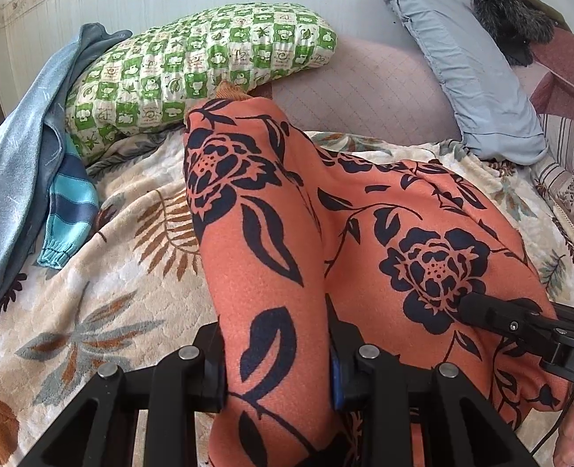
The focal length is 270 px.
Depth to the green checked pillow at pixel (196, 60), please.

Roughly 353 millimeters

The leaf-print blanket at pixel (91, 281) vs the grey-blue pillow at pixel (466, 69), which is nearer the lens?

The leaf-print blanket

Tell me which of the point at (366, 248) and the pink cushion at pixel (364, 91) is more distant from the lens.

The pink cushion at pixel (364, 91)

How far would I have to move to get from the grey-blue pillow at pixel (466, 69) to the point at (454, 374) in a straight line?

Roughly 642 millimeters

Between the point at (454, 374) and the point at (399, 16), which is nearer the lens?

The point at (454, 374)

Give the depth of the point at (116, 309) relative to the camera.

Roughly 232 millimeters

